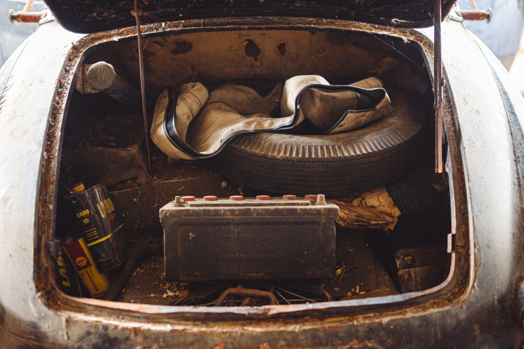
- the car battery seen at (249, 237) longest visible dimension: 1.2 ft.
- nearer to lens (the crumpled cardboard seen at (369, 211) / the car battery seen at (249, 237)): The car battery.
